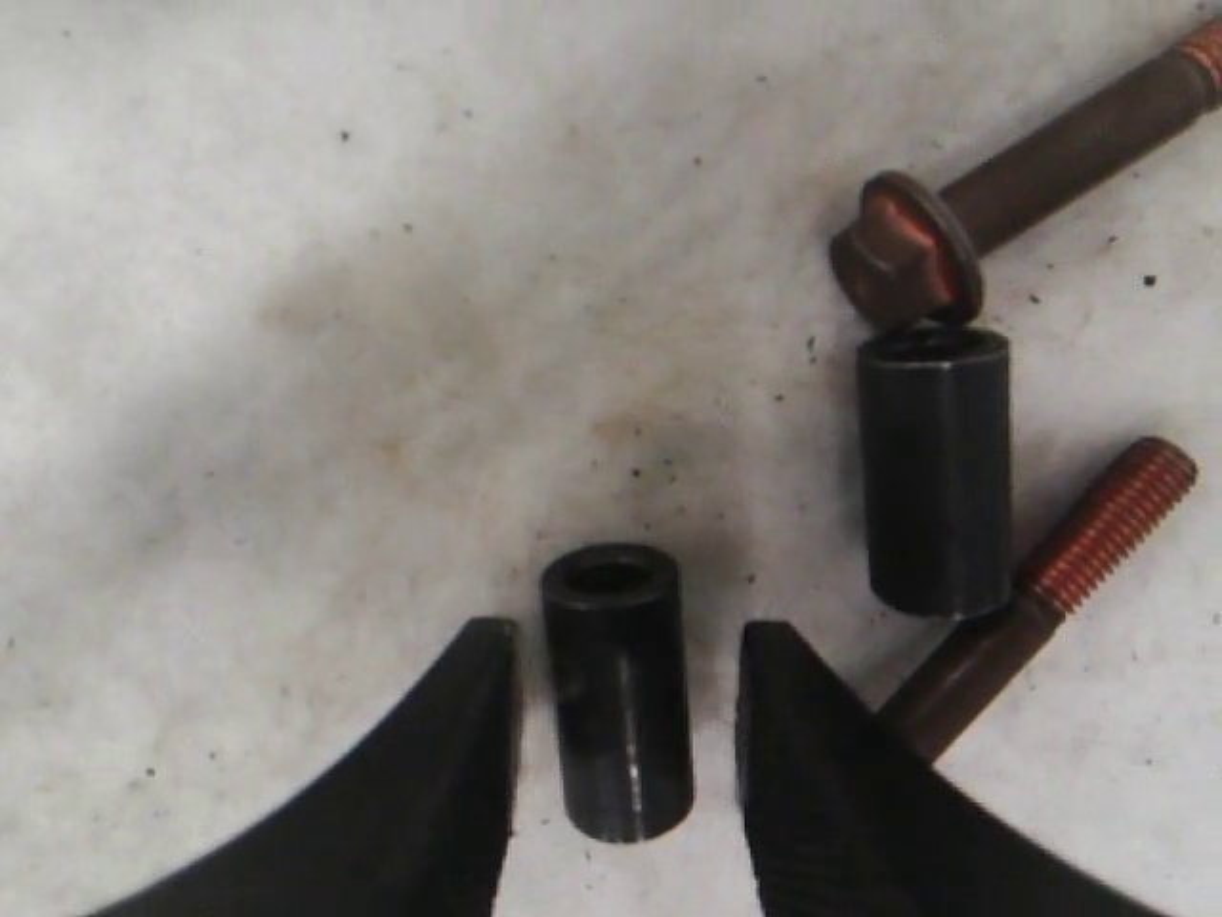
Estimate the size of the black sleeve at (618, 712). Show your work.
Actual span ≈ 3.7 cm
Edge pixels: (607, 544), (627, 843)
Apparent span = √((627 - 607)² + (843 - 544)²) = 300 px
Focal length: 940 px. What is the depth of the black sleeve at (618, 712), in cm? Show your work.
Distance from the camera = focal length · actual span / apparent span = 940 · 3.7 / 300 = 11.6 cm
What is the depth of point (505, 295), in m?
0.114
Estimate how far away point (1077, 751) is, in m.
0.145
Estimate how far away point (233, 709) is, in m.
0.124
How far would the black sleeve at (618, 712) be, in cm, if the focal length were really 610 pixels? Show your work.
Distance from the camera = focal length · actual span / apparent span = 610 · 3.7 / 300 = 7.5 cm
